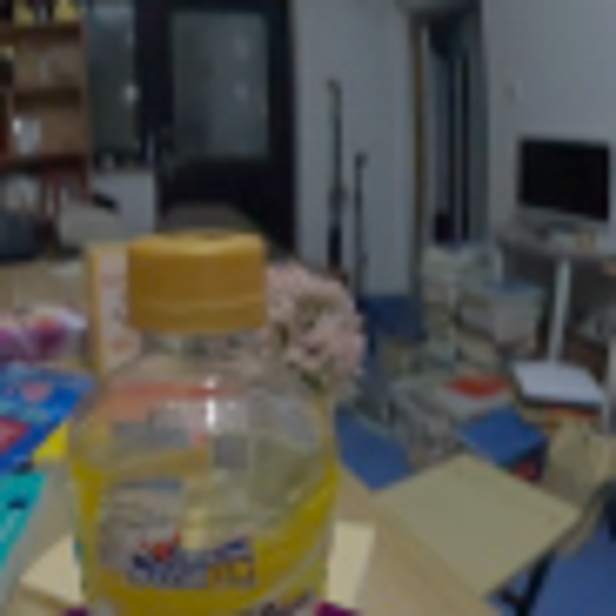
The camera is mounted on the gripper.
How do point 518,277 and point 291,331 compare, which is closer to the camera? Point 291,331.
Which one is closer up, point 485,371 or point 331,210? Point 485,371.
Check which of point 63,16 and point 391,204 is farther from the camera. Point 391,204.
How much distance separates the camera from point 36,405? 0.5 metres.
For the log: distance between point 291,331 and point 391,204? 3.7 metres.
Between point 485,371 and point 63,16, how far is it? 2.6 metres.
